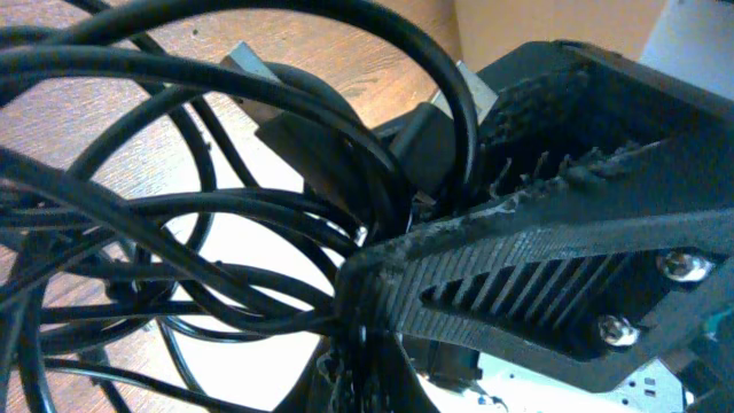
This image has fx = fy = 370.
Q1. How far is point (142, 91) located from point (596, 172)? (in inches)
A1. approx. 11.8 in

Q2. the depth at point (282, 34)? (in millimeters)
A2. approx. 376 mm

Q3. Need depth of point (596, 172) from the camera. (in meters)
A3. approx. 0.067 m

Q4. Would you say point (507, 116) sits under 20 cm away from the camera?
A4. yes

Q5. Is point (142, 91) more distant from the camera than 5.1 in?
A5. yes

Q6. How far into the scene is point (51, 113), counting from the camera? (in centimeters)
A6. approx. 22.6 cm

